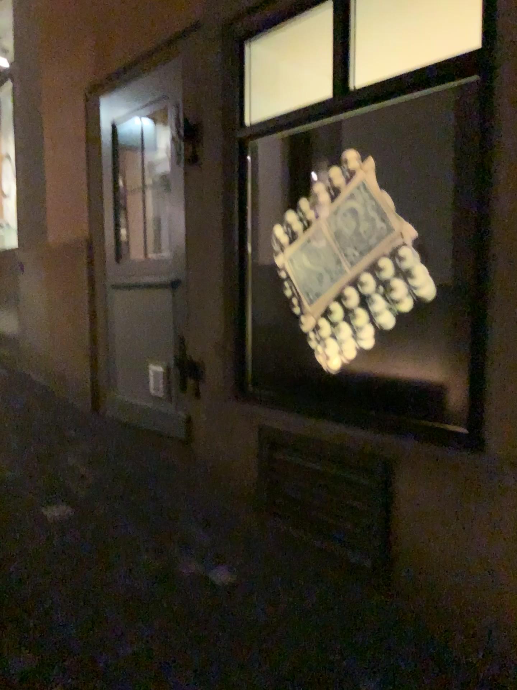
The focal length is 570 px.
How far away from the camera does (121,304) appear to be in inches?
135

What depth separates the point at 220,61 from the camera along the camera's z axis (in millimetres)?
2648

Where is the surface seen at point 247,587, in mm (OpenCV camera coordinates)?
(-35, 916, 2104)

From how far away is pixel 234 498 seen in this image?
2.60 metres

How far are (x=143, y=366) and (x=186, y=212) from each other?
0.93m

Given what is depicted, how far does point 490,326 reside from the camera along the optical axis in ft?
5.64

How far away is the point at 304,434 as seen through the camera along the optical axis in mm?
2248

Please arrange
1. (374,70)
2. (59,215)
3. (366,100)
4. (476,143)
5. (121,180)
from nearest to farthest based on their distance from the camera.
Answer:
(476,143) → (366,100) → (374,70) → (121,180) → (59,215)

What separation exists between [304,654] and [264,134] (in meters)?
1.95

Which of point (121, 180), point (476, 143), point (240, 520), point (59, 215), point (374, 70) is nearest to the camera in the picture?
point (476, 143)

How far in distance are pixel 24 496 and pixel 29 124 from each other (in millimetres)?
2967

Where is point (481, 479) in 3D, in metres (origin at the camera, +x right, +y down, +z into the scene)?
(0.67, 0.42, 1.70)

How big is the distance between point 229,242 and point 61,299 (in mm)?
1842

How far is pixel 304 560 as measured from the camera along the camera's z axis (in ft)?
7.25

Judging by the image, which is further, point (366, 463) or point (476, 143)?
point (366, 463)

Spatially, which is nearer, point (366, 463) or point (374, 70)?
point (366, 463)

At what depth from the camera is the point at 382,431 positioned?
6.75 ft

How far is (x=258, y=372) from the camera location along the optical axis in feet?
8.65

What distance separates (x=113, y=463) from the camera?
9.94 feet

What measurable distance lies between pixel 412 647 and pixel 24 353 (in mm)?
3898

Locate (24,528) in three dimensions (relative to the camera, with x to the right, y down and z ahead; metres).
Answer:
(-0.97, 0.79, 2.38)

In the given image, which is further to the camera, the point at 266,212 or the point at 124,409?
the point at 124,409

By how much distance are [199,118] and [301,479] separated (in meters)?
1.74
